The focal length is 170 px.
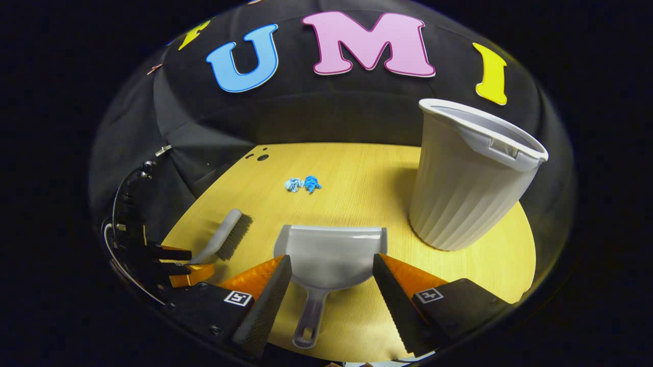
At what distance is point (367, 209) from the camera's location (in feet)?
1.13

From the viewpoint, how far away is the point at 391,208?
33.7 centimetres

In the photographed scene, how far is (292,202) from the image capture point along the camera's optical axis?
15.62 inches

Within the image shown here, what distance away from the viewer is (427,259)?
0.22m

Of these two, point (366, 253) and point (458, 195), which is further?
point (366, 253)

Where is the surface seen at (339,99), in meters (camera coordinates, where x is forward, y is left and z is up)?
(0.459, -0.040, 0.328)

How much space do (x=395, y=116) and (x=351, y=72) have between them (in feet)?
0.72

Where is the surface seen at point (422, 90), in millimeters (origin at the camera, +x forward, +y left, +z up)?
(348, -291, 337)

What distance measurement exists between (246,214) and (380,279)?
373mm

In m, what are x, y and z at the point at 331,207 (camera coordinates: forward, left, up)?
(0.366, -0.009, -0.050)

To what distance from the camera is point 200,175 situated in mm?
730

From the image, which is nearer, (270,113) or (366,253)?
(366,253)

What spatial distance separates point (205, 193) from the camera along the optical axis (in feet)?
1.68

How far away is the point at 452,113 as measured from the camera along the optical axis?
0.719 feet

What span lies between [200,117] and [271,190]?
66.8 centimetres

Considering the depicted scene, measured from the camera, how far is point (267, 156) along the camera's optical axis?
644 mm

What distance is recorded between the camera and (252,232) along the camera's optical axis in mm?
335

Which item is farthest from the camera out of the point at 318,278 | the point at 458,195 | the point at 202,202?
the point at 202,202

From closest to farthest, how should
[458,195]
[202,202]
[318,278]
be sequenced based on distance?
[458,195] < [318,278] < [202,202]

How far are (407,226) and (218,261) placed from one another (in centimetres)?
42.0

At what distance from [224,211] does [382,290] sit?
0.46 m

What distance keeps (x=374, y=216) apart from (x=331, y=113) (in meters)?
0.42

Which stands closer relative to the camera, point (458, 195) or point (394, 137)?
point (458, 195)
